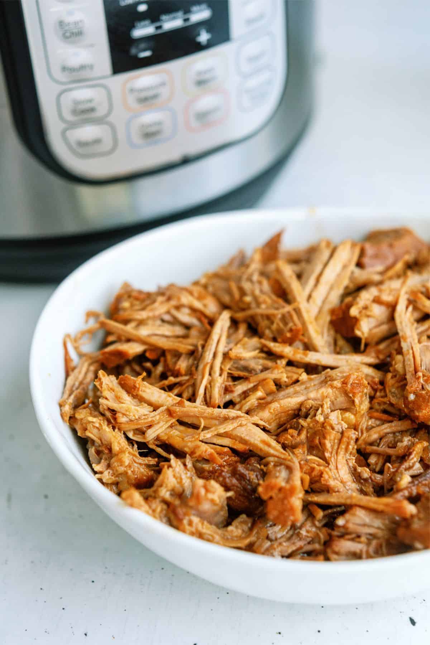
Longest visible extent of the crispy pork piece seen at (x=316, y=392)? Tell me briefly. About 0.050 m, I think.
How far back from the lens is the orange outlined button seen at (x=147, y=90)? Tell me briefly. Roughly 0.505 m.
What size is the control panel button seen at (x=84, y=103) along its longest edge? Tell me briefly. Looks like 0.025 m.
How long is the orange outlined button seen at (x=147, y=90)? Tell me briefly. Approximately 0.027 m.
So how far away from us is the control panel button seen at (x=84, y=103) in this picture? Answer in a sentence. Its depth is about 0.497 m.
